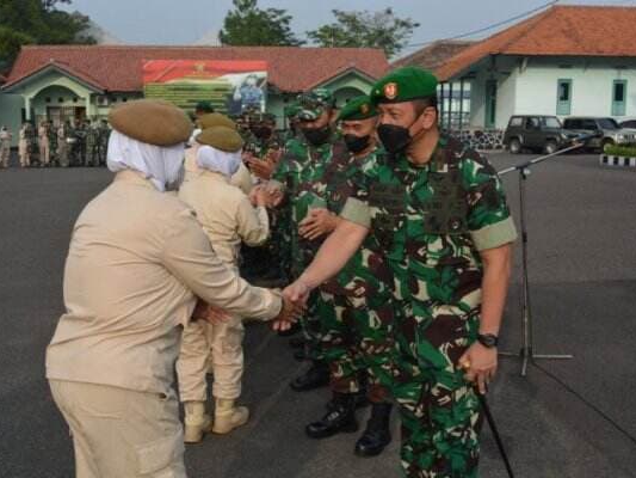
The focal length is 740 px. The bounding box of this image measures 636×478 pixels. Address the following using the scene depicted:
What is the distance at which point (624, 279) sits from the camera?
798cm

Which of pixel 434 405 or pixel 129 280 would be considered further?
pixel 434 405

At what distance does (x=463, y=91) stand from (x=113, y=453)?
139 ft

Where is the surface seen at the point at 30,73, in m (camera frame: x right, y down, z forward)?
(-12.63, -7.26, 32.41)

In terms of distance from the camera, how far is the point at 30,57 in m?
37.7

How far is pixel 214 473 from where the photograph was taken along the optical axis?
3.79m

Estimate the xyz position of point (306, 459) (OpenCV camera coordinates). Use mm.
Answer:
(-64, 1173, 3941)

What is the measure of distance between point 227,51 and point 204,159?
35.0 metres

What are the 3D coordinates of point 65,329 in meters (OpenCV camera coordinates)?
(-0.80, 0.29, 2.34)

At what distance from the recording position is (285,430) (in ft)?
14.2

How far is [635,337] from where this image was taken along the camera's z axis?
5925 mm

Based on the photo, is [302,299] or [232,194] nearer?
[302,299]

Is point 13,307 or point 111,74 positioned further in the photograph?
point 111,74

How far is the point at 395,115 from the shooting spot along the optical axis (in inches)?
105

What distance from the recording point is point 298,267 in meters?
4.98

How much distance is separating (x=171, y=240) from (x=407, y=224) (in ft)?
2.95

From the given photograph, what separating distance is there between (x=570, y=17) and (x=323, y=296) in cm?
3698

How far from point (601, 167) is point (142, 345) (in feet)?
74.8

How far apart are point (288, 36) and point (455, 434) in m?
56.6

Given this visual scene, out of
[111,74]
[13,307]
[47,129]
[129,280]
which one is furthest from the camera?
[111,74]

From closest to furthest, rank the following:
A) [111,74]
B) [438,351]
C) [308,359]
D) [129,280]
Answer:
1. [129,280]
2. [438,351]
3. [308,359]
4. [111,74]

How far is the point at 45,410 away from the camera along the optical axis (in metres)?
4.61

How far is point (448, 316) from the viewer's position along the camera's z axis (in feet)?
8.85
